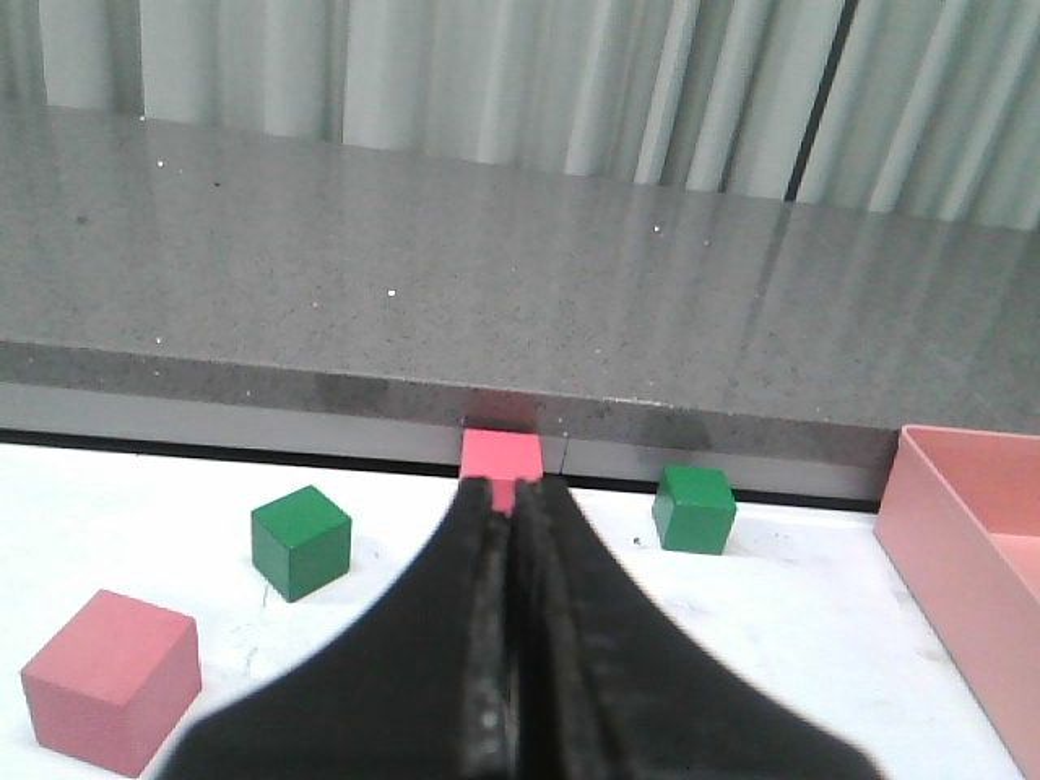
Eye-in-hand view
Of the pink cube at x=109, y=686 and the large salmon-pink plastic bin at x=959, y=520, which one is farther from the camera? the large salmon-pink plastic bin
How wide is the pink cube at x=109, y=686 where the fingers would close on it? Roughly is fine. 8 cm
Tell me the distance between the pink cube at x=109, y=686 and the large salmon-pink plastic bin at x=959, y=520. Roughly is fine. 53 cm
